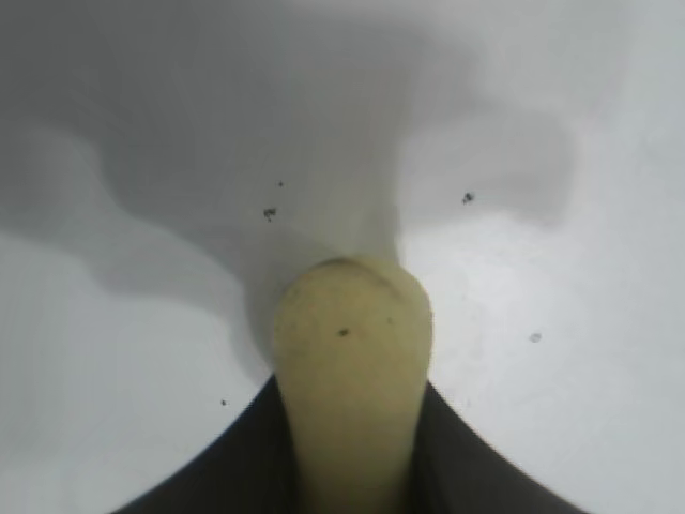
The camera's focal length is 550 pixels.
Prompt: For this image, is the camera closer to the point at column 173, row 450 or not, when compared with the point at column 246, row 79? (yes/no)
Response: No

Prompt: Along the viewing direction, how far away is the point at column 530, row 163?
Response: Around 128 millimeters

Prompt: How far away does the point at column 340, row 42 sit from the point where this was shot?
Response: Around 118 millimeters

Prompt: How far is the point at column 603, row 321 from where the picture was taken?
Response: Around 143 millimeters

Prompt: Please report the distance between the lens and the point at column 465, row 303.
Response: Around 139 millimeters

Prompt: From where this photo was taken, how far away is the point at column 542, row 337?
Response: Around 144 millimeters

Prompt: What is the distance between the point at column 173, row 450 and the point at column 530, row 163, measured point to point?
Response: Around 122 millimeters

